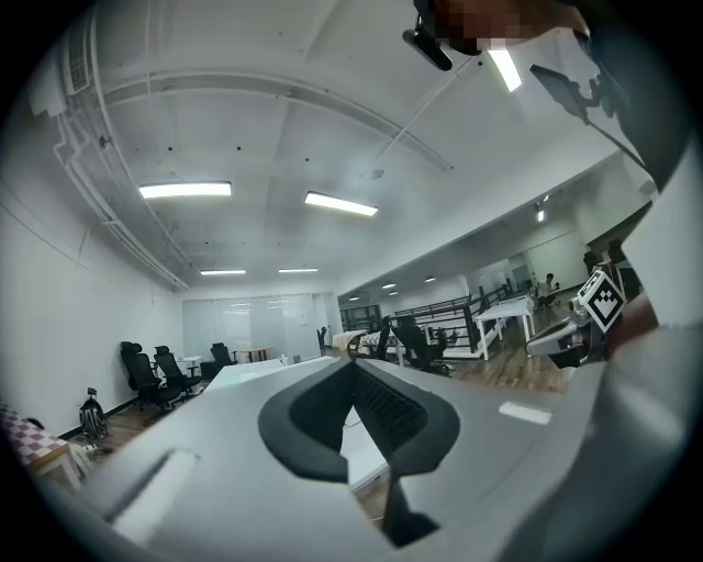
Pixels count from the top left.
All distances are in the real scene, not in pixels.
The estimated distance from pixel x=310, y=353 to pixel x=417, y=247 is 5.2 metres.
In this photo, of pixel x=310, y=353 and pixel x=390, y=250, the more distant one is pixel x=310, y=353.
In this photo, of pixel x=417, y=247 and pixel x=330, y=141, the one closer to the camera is pixel x=330, y=141.
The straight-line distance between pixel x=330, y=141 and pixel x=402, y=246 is 2.9 metres.
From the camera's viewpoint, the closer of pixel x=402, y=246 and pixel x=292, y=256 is pixel x=402, y=246.
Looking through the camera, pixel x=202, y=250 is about 4.3 metres away.
